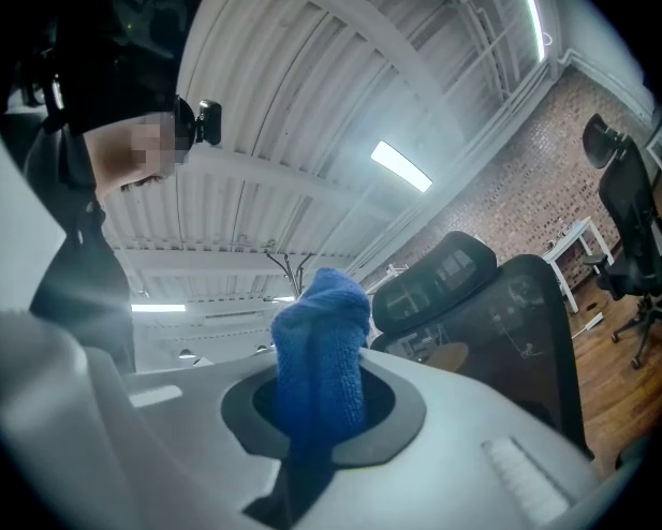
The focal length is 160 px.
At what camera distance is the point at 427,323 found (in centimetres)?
38.9

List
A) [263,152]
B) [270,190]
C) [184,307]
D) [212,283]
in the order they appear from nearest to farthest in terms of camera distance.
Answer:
[263,152] → [270,190] → [184,307] → [212,283]

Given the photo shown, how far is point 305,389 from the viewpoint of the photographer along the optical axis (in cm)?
6.9

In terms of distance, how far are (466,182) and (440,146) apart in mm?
717

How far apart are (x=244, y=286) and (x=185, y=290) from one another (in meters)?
1.32

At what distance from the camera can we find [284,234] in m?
2.61

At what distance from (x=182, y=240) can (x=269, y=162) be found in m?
1.70

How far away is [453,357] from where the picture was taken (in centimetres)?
30.0

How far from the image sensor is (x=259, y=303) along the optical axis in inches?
167.42

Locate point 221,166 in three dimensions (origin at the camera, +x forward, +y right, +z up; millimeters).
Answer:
(1177, -994, 902)

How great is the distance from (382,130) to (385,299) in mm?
2131

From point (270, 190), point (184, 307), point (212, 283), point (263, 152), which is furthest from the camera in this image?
point (212, 283)

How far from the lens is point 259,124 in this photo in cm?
118.4

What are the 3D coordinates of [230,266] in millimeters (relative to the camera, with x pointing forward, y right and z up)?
(2339, -1612, -23)

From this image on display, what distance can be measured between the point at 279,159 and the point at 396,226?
224.8 centimetres

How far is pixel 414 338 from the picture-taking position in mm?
404

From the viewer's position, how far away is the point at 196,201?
1.52 m

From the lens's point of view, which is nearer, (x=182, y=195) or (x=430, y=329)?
(x=430, y=329)

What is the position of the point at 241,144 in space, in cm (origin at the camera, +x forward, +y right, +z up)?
(127.4, -88.1, 121.1)

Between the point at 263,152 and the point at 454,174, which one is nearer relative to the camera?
the point at 263,152

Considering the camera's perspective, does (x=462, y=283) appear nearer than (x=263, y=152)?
Yes

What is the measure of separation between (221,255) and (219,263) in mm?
141

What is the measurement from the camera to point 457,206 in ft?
7.38
